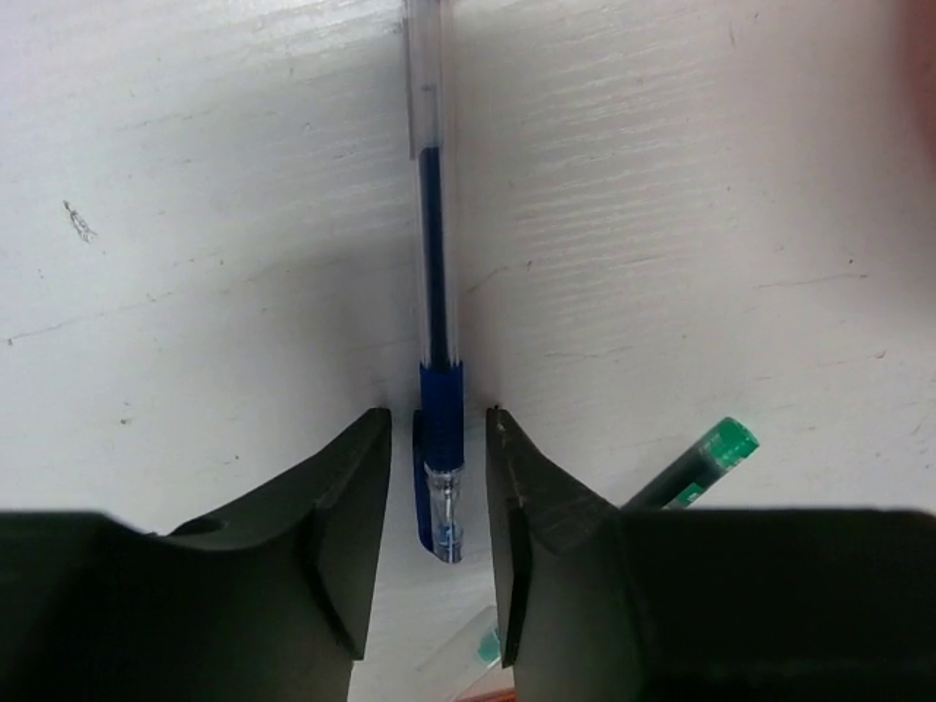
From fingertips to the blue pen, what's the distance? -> 7 mm
